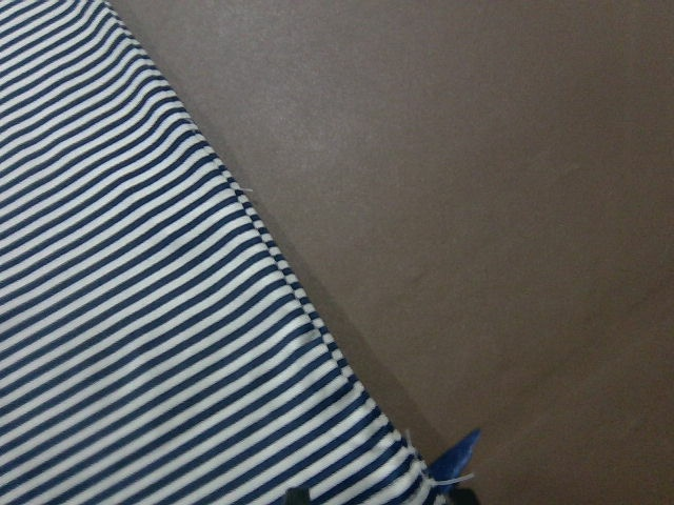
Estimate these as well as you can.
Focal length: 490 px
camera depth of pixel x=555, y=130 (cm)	19.2
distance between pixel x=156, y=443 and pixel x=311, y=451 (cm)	5.5
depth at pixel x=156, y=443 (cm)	17.2
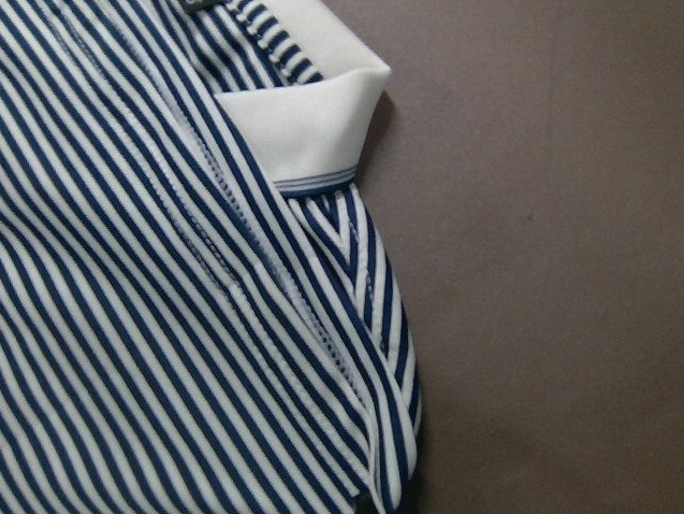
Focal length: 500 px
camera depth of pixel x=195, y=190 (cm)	17.3
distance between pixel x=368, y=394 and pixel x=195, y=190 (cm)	9.1
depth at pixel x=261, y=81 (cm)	18.4
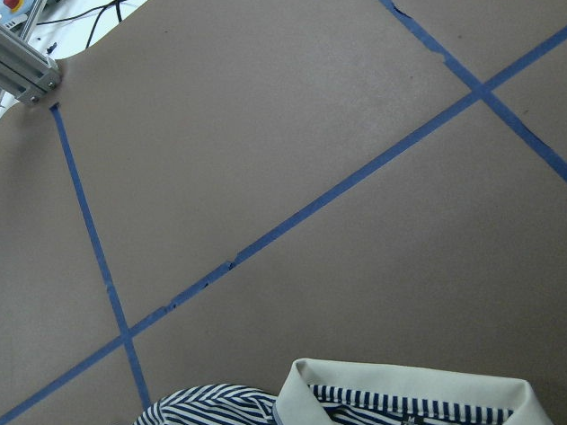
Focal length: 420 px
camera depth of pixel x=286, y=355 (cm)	34.1
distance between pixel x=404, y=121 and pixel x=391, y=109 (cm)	1.9
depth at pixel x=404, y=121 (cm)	37.0
